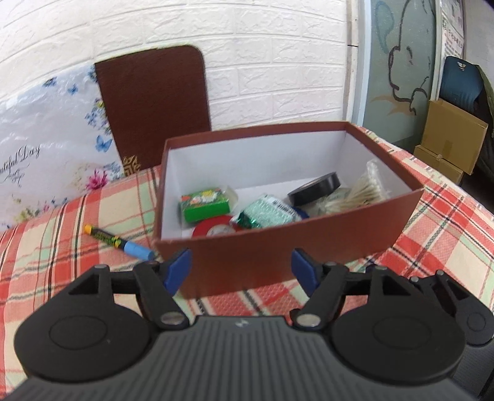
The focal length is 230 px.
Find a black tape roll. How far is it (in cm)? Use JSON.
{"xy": [315, 186], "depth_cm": 27.5}
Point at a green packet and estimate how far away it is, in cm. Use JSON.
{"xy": [205, 204], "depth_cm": 28.7}
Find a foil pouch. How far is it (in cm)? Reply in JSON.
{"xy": [265, 213], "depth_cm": 25.3}
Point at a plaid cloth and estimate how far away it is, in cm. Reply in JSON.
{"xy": [62, 241], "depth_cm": 27.6}
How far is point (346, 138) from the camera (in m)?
0.319
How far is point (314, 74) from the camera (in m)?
0.531
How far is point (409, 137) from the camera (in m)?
0.975
